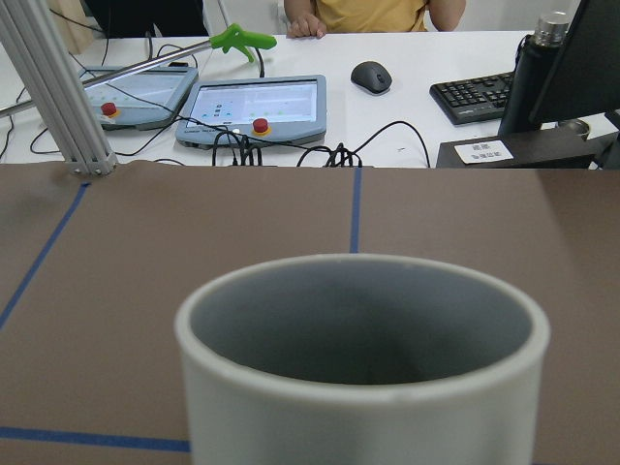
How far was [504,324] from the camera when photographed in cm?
20.4

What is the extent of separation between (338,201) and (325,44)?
2.358 feet

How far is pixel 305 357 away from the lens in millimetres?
147

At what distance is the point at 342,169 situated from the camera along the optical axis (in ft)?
2.164

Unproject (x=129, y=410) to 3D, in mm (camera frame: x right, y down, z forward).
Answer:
(-174, 172, 429)

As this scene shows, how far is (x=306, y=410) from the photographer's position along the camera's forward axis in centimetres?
9.0

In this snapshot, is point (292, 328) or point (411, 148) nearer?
point (292, 328)

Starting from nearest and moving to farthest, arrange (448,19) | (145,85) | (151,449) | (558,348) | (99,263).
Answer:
(151,449)
(558,348)
(99,263)
(145,85)
(448,19)

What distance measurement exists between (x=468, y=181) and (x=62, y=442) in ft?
1.847

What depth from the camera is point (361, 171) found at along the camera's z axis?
2.146 feet

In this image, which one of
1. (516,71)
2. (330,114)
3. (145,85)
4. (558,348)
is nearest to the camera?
(558,348)

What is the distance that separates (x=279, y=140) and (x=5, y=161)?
1.836 feet

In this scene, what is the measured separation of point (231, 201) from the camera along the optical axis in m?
0.625

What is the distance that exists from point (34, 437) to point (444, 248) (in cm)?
47.2

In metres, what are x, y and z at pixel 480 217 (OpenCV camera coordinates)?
(0.217, -0.017, 0.577)

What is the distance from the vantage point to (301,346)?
146 mm

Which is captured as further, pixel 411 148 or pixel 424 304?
pixel 411 148

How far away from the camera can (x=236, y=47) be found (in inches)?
41.97

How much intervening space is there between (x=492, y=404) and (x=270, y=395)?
2.28 inches

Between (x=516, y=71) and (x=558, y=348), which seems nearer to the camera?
(x=558, y=348)

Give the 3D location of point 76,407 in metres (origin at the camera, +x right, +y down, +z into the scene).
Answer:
(-0.229, 0.172, 0.434)

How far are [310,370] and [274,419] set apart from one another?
5.7 cm

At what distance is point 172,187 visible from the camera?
2.143ft
